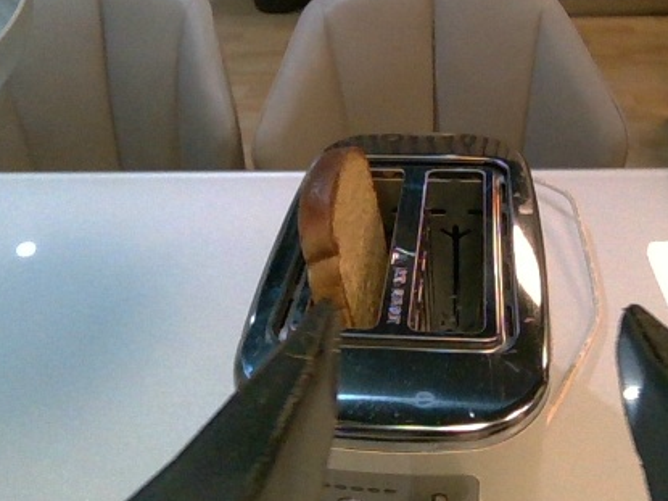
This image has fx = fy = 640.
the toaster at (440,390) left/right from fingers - 0.1 cm left
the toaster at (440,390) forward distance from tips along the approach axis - 11.8 cm
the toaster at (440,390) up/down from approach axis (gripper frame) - 14.7 cm down
